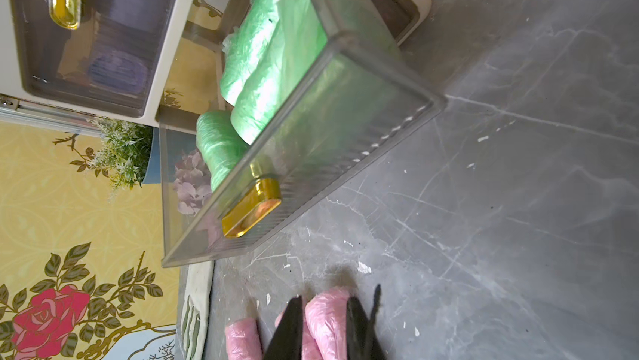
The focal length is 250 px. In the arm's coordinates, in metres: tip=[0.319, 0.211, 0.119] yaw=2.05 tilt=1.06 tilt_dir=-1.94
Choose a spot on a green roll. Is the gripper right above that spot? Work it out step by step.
Green roll: at (221, 145)
Where the gripper would land: (452, 281)
Error right in the picture ≈ -0.090 m
Error up in the picture ≈ 0.082 m
Picture right, in the arm's axes = (cos(yaw), sin(yaw)) = (cos(2.05), sin(2.05)) = (-0.461, 0.887)
Picture up, in the arm's axes = (-sin(yaw), cos(yaw)) = (-0.887, -0.461)
Move = error right · picture right + error up · picture up = -0.090 · (-0.461, 0.887) + 0.082 · (-0.887, -0.461) = (-0.031, -0.118) m
New position = tip + move = (0.319, 0.211) + (-0.031, -0.118) = (0.288, 0.093) m
Length of the move = √((-0.031)² + (-0.118)²) = 0.122 m
Lined up (within 0.02 m)? 0.122 ≥ 0.02, so no
